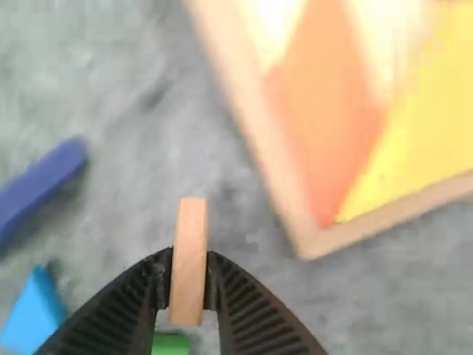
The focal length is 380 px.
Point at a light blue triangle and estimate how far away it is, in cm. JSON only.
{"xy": [39, 311], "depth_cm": 12.9}
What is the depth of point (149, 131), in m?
0.117
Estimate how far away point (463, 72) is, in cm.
10.7
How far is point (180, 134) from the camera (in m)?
0.118
